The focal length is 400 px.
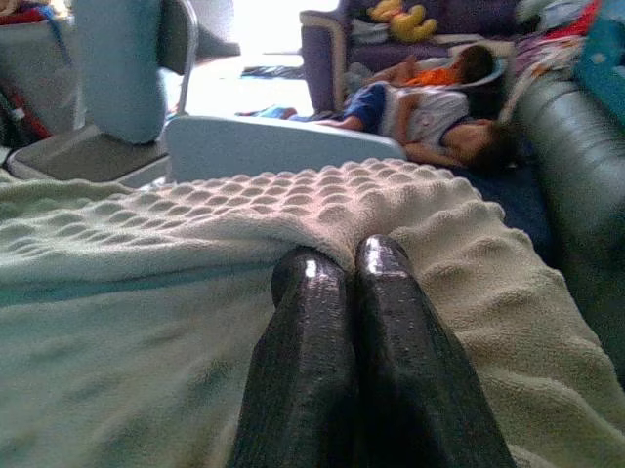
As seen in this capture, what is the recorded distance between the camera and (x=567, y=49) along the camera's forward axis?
1.195 m

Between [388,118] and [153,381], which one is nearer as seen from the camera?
[153,381]

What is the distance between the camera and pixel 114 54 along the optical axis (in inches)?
35.68

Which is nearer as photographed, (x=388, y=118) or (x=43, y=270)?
(x=43, y=270)

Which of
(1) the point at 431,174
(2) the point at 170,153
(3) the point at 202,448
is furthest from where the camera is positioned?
(2) the point at 170,153

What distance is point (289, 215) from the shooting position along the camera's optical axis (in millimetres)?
103

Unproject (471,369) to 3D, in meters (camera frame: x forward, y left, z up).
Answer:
(0.062, -0.025, -0.021)

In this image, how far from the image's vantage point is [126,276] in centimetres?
11.0

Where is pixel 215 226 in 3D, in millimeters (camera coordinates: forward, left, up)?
(111, 27, 1)

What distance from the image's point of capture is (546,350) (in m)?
0.087

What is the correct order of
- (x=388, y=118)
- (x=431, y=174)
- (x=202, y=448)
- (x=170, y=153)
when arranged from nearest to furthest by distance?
(x=202, y=448)
(x=431, y=174)
(x=170, y=153)
(x=388, y=118)

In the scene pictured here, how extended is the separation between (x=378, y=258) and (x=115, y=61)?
1.029 m

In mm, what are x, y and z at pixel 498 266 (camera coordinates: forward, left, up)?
(113, -53, -10)

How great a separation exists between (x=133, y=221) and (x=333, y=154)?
0.391 meters

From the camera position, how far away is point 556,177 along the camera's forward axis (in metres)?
0.973

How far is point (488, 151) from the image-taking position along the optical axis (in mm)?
1083

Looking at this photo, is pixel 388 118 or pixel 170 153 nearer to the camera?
pixel 170 153

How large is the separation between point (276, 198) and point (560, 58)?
137.7 centimetres

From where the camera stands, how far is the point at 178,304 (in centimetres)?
10.7

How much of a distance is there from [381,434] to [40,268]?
10.7 centimetres

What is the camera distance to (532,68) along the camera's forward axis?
4.136 feet

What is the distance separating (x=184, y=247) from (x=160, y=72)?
954mm

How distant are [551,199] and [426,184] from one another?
1.001 m
